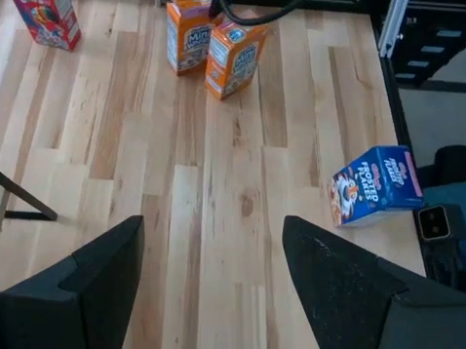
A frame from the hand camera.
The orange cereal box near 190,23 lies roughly 16.1 in from the fingertips.
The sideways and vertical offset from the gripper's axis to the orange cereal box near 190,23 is 0.4 in left and 4.2 in up.
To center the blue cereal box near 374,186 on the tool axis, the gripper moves 8.2 in right and 3.3 in down.
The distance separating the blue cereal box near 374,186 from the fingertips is 13.2 in.
